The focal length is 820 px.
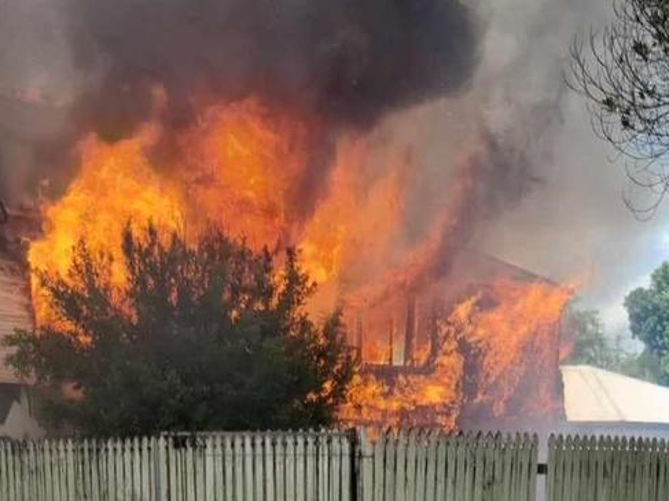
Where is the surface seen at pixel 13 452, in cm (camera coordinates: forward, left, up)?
(836, 328, -206)

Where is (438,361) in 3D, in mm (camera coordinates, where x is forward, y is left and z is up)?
(13571, -1716, -1829)

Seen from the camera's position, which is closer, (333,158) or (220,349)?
(220,349)

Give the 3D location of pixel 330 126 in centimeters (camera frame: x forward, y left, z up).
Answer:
(1409, 7, 211)

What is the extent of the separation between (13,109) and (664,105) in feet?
32.2

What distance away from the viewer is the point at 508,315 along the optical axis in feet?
47.6

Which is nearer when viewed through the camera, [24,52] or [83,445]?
[83,445]

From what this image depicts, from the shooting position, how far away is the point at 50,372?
412 inches

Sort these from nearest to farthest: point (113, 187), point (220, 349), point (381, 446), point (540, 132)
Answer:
point (381, 446)
point (220, 349)
point (113, 187)
point (540, 132)

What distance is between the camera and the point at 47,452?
8.28 meters

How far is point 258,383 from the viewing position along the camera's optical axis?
9926 mm

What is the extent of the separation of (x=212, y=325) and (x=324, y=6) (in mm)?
6570

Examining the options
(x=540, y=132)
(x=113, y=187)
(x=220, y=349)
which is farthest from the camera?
(x=540, y=132)

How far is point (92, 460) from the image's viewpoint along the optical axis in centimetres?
817

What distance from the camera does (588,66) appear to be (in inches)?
562

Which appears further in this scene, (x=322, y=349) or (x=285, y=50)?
(x=285, y=50)

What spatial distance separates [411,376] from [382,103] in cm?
472

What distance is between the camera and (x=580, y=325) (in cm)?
1795

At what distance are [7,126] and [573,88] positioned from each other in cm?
878

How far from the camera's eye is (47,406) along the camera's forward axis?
10.4 metres

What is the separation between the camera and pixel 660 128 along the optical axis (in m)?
7.45

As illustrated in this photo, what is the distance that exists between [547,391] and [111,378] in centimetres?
874

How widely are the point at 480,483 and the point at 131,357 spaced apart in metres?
4.42
